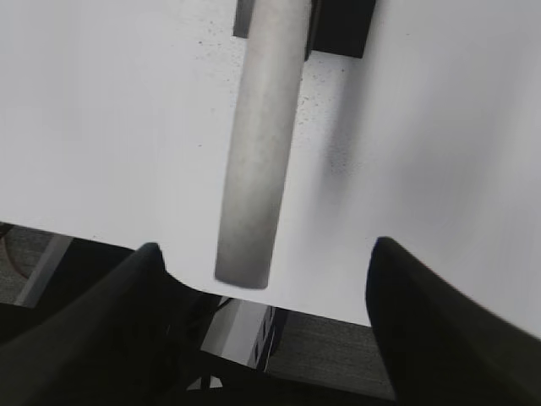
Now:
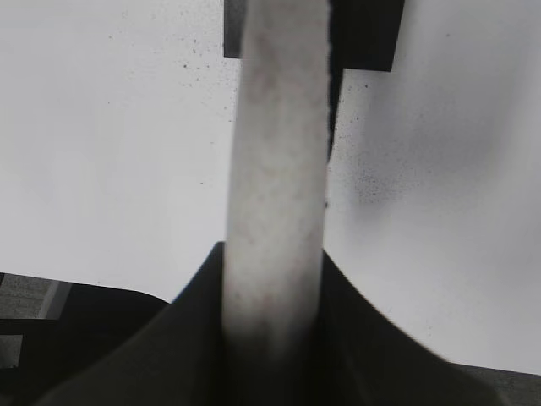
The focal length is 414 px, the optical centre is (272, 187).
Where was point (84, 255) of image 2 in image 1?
[86, 208]
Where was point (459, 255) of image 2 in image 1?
[411, 226]
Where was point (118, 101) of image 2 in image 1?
[140, 67]
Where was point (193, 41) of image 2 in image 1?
[210, 22]
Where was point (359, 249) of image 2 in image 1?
[328, 216]
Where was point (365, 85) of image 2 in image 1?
[342, 70]
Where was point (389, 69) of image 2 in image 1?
[360, 56]
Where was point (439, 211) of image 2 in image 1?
[395, 184]
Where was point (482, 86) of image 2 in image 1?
[430, 79]
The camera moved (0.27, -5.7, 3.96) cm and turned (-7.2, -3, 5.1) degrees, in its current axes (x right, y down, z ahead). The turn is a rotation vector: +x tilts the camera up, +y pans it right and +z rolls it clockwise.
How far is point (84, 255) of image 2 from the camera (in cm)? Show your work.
In image 1: (86, 208)
Lens distortion: small
With the camera's turn undone = (86, 208) rotated by (7.2, 3, -5.1) degrees = (112, 171)
Shift in y = 171 − 255 = -84 px
Pixels from centre = 171 − 187 = -16 px
Depth = (focal length × move down − pixels from centre × move ahead) / shift = (414 × (-5.7) − (-16) × 3.96) / (-84) = (-2359.8 − (-63.36)) / (-84) = -2296.44 / (-84) = 27.3 cm
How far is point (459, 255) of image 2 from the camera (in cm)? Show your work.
In image 1: (411, 226)
Lens distortion: small
With the camera's turn undone = (411, 226) rotated by (7.2, 3, -5.1) degrees = (436, 160)
Shift in y = 160 − 255 = -95 px
Pixels from centre = 160 − 187 = -27 px
Depth = (focal length × move down − pixels from centre × move ahead) / shift = (414 × (-5.7) − (-27) × 3.96) / (-95) = (-2359.8 − (-106.92)) / (-95) = -2252.88 / (-95) = 23.7 cm
